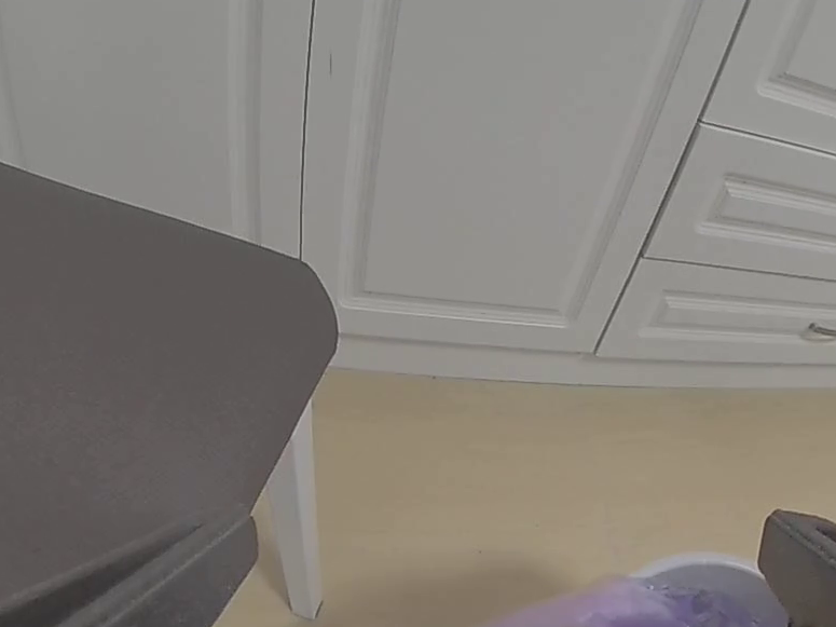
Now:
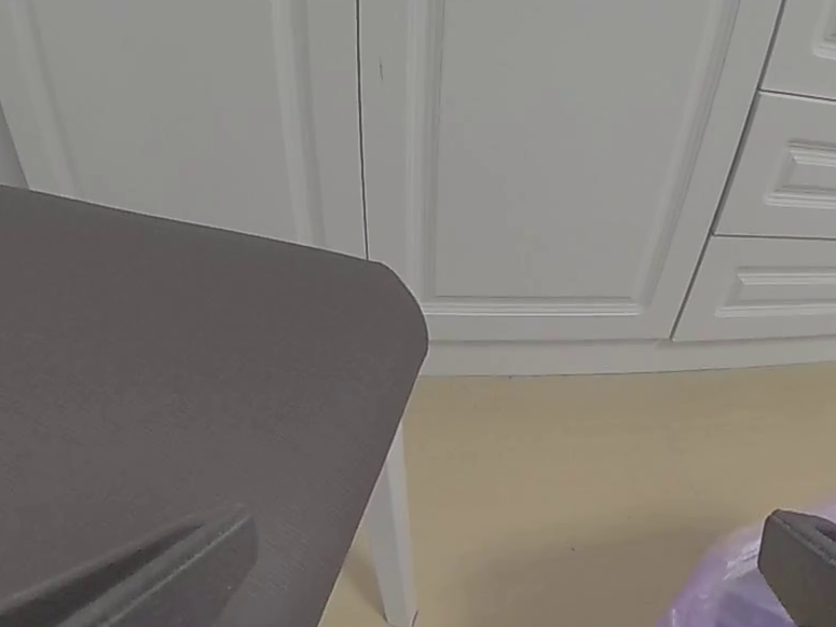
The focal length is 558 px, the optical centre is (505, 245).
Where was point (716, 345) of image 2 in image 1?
[639, 364]
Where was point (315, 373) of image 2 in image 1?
[223, 362]
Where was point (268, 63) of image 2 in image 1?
[219, 45]
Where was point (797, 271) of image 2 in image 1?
[723, 299]
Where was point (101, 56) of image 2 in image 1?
[56, 20]
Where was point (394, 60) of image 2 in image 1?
[344, 56]
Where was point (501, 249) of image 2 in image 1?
[433, 252]
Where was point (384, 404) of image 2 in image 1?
[287, 397]
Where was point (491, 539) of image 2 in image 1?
[400, 535]
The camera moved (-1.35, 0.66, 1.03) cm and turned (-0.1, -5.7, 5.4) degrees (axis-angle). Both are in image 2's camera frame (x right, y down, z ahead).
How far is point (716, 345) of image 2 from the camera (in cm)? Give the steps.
Same point in image 1: (639, 364)
Lens distortion: too large to triangulate
Depth by eye ~ 78.5 cm
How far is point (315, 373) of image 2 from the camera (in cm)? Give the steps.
Same point in image 1: (223, 362)
Lens distortion: too large to triangulate
Depth by eye ~ 20.6 cm
